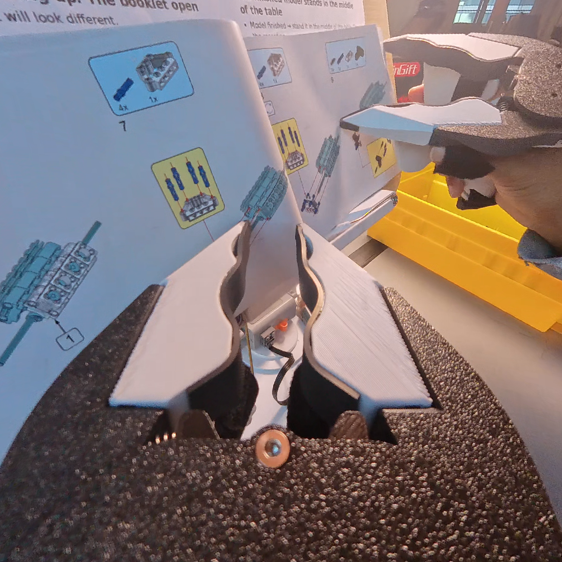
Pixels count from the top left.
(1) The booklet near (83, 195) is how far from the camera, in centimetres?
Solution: 10 centimetres.
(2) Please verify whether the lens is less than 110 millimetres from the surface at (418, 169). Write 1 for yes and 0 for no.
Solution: 0
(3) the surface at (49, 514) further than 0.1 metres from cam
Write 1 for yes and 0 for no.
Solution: 0
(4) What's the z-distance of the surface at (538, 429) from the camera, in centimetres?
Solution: 29 centimetres.
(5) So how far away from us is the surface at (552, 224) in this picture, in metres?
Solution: 0.24 metres.
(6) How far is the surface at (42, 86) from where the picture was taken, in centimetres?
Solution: 9 centimetres.
